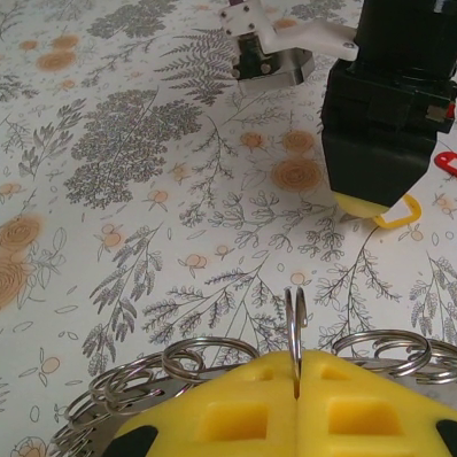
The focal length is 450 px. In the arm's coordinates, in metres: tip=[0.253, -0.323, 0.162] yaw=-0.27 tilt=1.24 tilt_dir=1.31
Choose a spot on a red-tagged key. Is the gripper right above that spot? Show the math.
Red-tagged key: pixel (450, 162)
Spot straight below the gripper: below the image
Gap right in the image ≈ 0.124 m
Gap up in the image ≈ 0.237 m
Image right, in the arm's axes = (cos(yaw), sin(yaw)) = (cos(-0.27), sin(-0.27)) = (0.964, -0.267)
Image up, in the arm's axes = (-sin(yaw), cos(yaw)) = (0.267, 0.964)
Move = gap right * image right + gap up * image up = 0.124 * (0.964, -0.267) + 0.237 * (0.267, 0.964) = (0.183, 0.195) m
Target = tip + move = (0.253, -0.323) + (0.183, 0.195) = (0.436, -0.128) m
Length of the move = sqrt(0.183^2 + 0.195^2) = 0.267 m
Lined up (within 0.02 m)? 0.267 >= 0.02, so no
